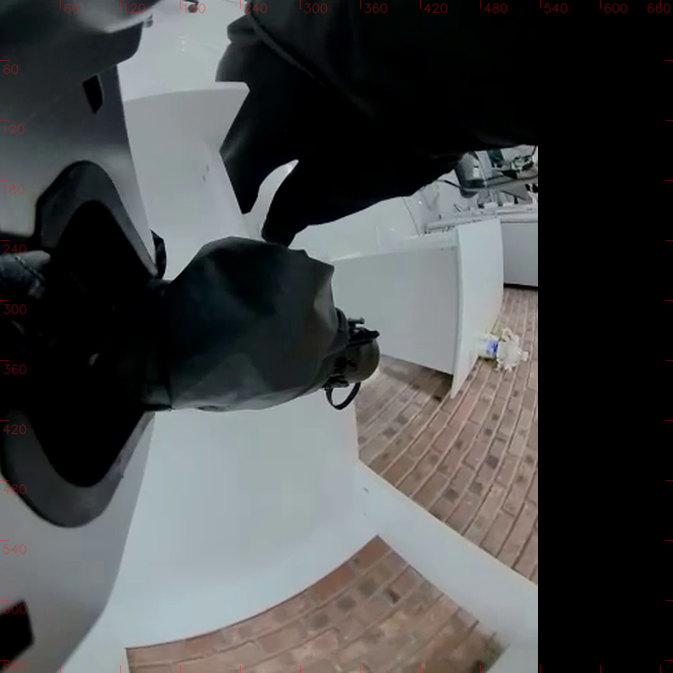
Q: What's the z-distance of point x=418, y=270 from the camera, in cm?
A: 63.2
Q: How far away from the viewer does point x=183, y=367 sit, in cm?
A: 8.1
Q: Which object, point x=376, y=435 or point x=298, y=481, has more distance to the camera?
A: point x=376, y=435
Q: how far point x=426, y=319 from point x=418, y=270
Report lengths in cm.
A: 18.0
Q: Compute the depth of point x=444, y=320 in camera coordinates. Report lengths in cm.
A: 61.0
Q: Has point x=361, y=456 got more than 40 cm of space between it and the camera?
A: Yes.
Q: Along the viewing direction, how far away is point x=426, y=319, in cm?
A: 67.6
